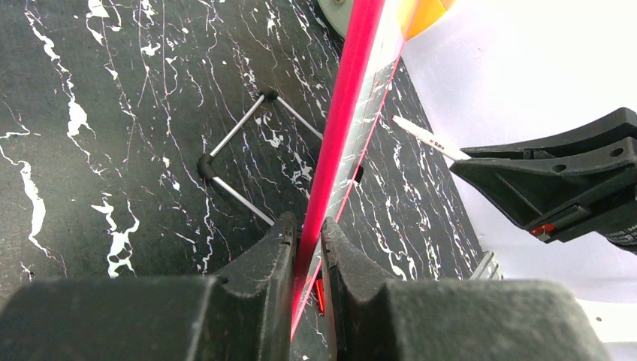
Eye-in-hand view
the white marker ahead of fingertips along the gripper's pointing direction	14.2 cm.
required lateral move for the white marker	Right.
